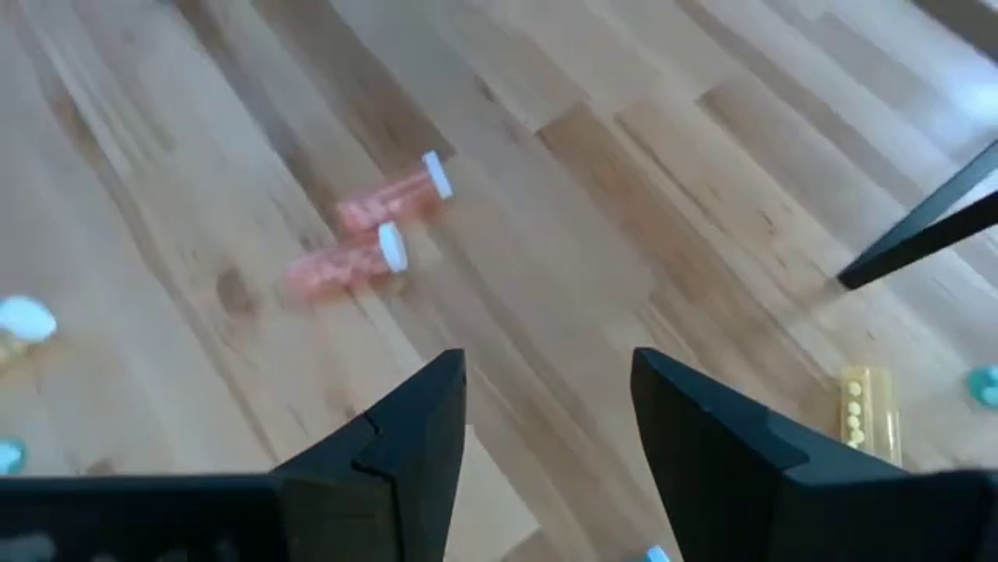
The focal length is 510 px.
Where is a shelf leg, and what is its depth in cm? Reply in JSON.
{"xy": [922, 234], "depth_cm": 21.8}
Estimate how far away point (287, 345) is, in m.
0.278
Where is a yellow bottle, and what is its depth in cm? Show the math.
Location: (866, 409)
Edges: (841, 418), (898, 414)
Apparent span = √((898 − 841)² + (418 − 414)²) = 57 px
True span ≈ 2.9 cm
Depth = focal length × true span / apparent span = 510 × 2.9 / 57 = 25.9 cm
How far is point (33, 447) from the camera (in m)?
0.268
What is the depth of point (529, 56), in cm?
32.6
